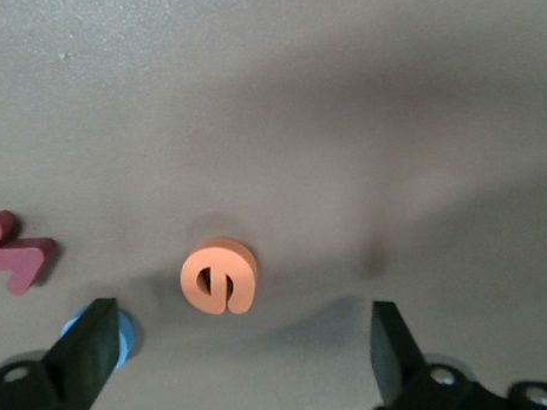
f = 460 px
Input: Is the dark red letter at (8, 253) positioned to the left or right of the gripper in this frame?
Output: Left
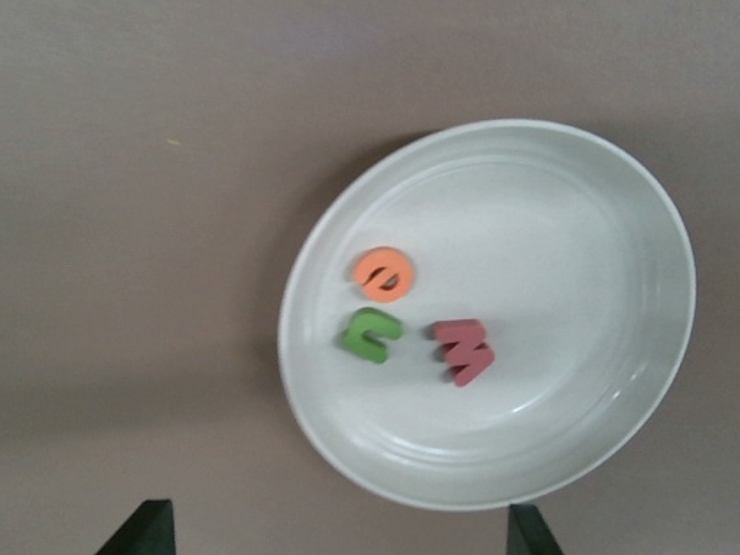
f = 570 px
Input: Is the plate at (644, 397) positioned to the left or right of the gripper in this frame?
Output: Right
